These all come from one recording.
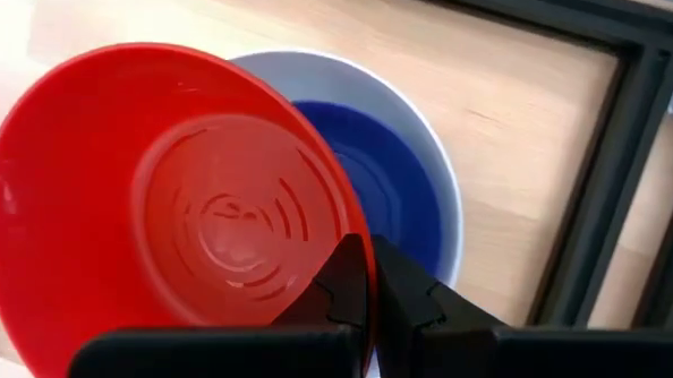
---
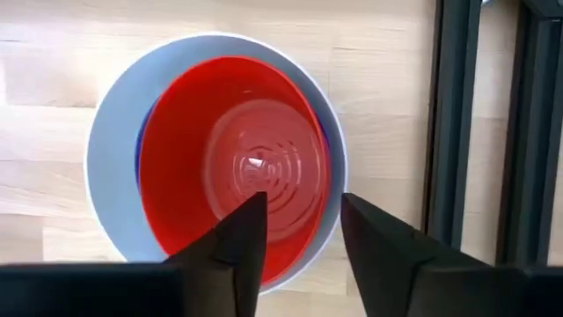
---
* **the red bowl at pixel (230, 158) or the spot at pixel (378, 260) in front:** The spot at pixel (378, 260).
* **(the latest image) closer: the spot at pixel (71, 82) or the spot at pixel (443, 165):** The spot at pixel (443, 165).
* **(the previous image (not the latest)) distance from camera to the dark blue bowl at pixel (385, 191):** 18.7 centimetres.
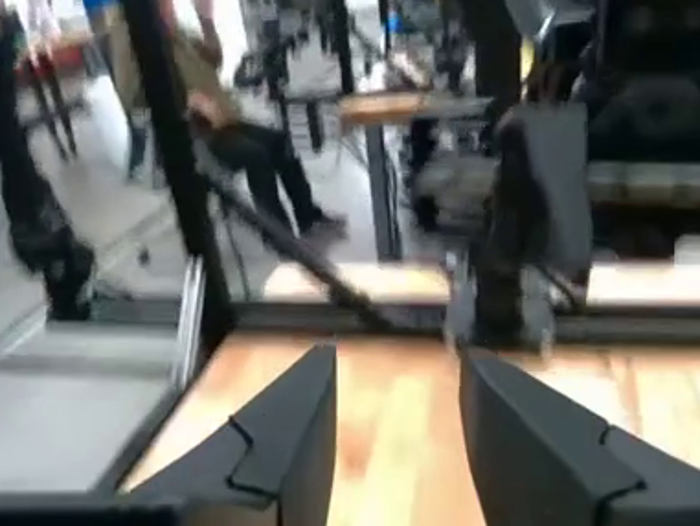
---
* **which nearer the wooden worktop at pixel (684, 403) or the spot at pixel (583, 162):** The spot at pixel (583, 162).
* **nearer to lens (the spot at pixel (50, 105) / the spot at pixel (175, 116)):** The spot at pixel (175, 116).
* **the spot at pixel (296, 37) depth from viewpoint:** 227.3 centimetres.
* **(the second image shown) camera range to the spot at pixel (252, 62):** 16.0 centimetres.
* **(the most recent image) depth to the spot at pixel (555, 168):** 21.1 centimetres.
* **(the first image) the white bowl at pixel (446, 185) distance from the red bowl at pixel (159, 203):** 11.7 centimetres.
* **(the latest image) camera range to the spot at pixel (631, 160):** 20.2 centimetres.
